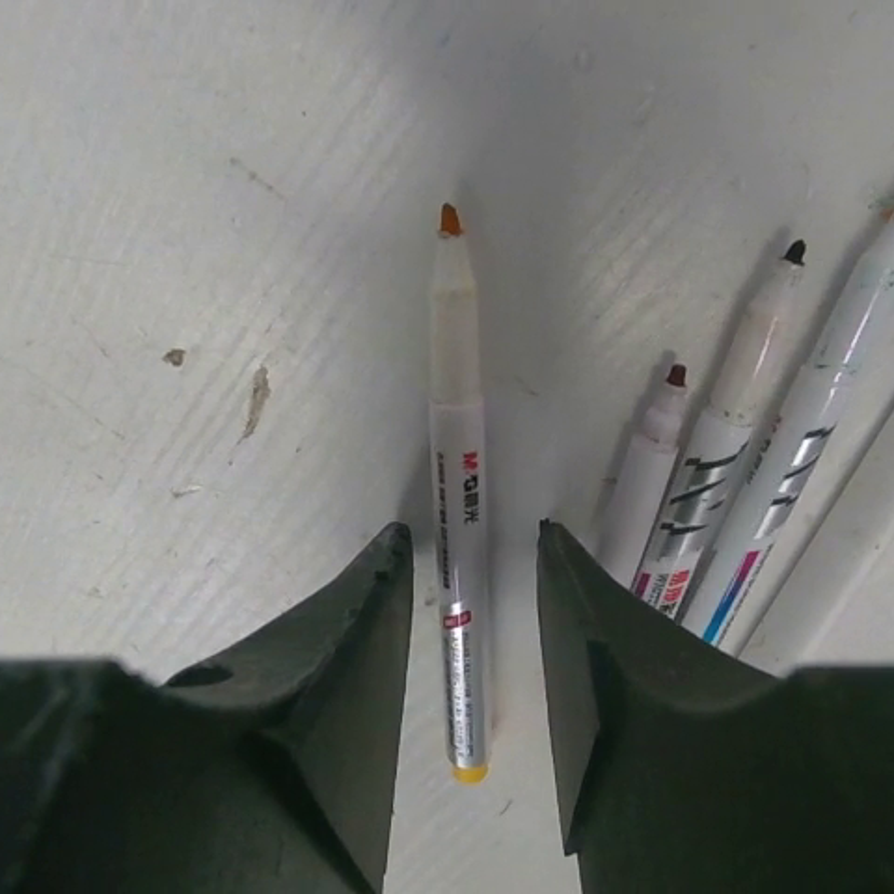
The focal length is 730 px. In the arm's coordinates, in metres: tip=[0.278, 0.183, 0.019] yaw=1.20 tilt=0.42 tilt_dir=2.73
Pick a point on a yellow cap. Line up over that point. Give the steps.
Yellow cap: pixel (466, 773)
Going straight down, the gripper lands at: (476, 537)
Gap right in the picture ≈ -0.002 m
Gap up in the picture ≈ -0.063 m
Picture right, in the arm's axes = (cos(yaw), sin(yaw)) = (cos(1.20), sin(1.20)) = (0.362, 0.932)
Picture up, in the arm's axes = (-sin(yaw), cos(yaw)) = (-0.932, 0.362)
Move = gap right * picture right + gap up * picture up = -0.002 * (0.362, 0.932) + (-0.063) * (-0.932, 0.362) = (0.058, -0.025) m
Goal = tip + move = (0.278, 0.183) + (0.058, -0.025) = (0.336, 0.158) m
Length of the move = sqrt(0.058^2 + (-0.025)^2) = 0.063 m
Lined up already (within 0.02 m)? 0.063 >= 0.02, so no
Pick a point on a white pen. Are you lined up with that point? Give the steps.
White pen: pixel (822, 390)
Going straight down, the gripper lands at: (476, 537)
Gap right in the picture ≈ 0.061 m
Gap up in the picture ≈ 0.036 m
Picture right, in the arm's axes = (cos(yaw), sin(yaw)) = (cos(1.20), sin(1.20)) = (0.362, 0.932)
Picture up, in the arm's axes = (-sin(yaw), cos(yaw)) = (-0.932, 0.362)
Move = gap right * picture right + gap up * picture up = 0.061 * (0.362, 0.932) + 0.036 * (-0.932, 0.362) = (-0.011, 0.070) m
Goal = tip + move = (0.278, 0.183) + (-0.011, 0.070) = (0.267, 0.253) m
Length of the move = sqrt((-0.011)^2 + 0.070^2) = 0.071 m
Lined up (within 0.02 m)? 0.071 >= 0.02, so no
